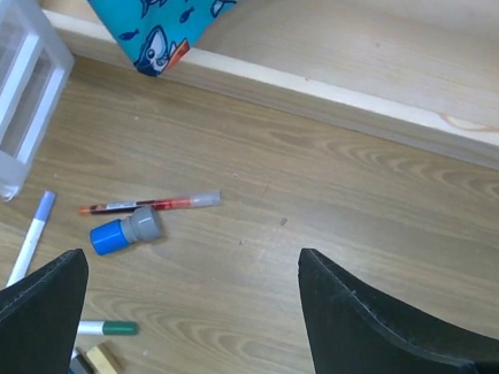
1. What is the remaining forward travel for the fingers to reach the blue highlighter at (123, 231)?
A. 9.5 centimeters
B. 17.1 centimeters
B
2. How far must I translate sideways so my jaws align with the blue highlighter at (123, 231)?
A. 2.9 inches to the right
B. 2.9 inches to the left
B
